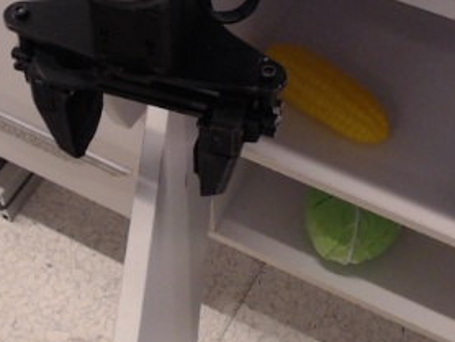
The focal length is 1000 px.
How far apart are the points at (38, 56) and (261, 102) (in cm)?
8.3
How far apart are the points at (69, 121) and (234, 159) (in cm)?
6.4
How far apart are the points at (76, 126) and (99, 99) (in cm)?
2.3
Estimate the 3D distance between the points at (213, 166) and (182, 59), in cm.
4.6
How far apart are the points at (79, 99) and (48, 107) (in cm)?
1.5
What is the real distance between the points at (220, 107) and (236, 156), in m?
0.021
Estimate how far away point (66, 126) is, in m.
0.373
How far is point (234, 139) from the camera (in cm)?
34.6
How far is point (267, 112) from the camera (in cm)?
34.7
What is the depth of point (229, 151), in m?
0.351
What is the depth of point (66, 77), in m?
0.357
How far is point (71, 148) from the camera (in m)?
0.386
